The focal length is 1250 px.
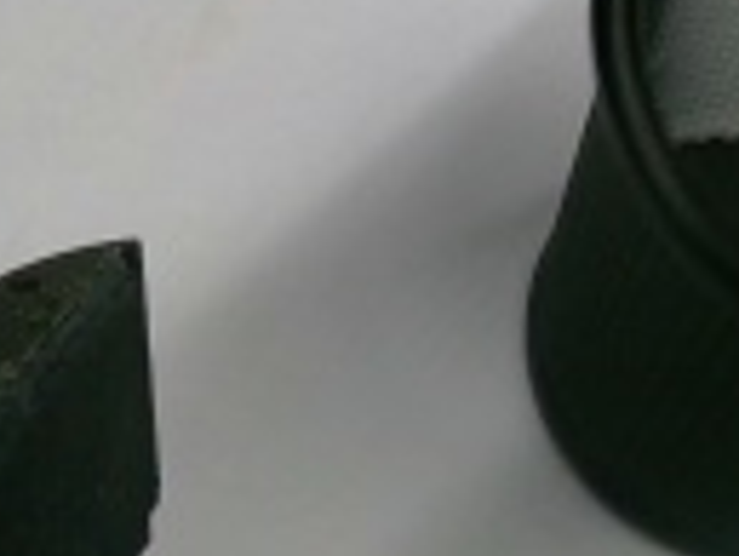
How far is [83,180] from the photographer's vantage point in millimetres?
243

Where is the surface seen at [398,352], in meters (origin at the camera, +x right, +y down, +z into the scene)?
(0.006, 0.013, 0.228)

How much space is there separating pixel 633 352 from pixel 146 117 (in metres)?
0.123

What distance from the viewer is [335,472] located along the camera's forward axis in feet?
0.718

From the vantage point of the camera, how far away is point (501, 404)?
0.223 m

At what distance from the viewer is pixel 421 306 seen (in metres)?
0.231

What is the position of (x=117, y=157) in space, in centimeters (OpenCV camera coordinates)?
(-4.8, -2.3, 24.6)

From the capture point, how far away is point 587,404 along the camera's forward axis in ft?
0.639

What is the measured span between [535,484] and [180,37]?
11.5 cm

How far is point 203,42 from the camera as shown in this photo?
0.256m

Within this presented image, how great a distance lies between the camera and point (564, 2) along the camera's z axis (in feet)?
0.846

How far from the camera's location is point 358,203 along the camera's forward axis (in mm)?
240

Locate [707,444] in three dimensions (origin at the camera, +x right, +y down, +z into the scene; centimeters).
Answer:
(4.6, 2.2, 16.5)

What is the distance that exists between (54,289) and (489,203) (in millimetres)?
156

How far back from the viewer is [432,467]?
0.219 metres

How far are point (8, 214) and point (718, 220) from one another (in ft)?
0.498
